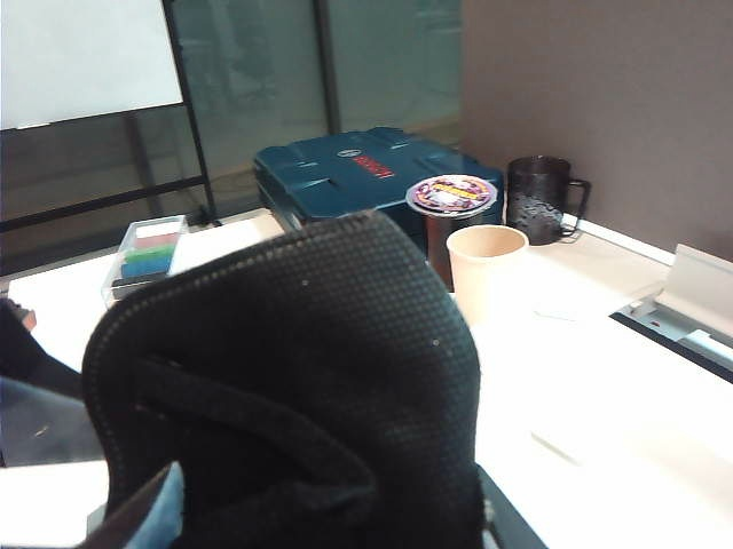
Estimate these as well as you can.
The surface at (x=356, y=39) is how far from the camera in centimetres? Leave out the unit.
Answer:
265.5
Can you tell how far the surface at (x=23, y=180) is from the camera in centimetres? Leave out the unit.
Answer:
209.0
So how much further back is the surface at (x=710, y=34) than the surface at (x=81, y=491), then in centimetres? Leave out the unit.
Answer:
9.0
Work out how far the surface at (x=523, y=188) is from the camera's viewpoint. [centimetres] Leave out the unit.
Answer:
65.6
Check whether the distance from the camera to the surface at (x=511, y=225) is below 30 cm. True or false?
Answer:
False
need distance the surface at (x=195, y=47) to the surface at (x=23, y=180)
[centimetres] Leave out the unit.
Answer:
91.0
Would the surface at (x=195, y=47) be more than 580 cm from the camera in this shot? True or false?
Answer:
False
Q: distance between the surface at (x=523, y=188) and the surface at (x=356, y=39) in centimetres? Leave out the unit.
Answer:
228.8
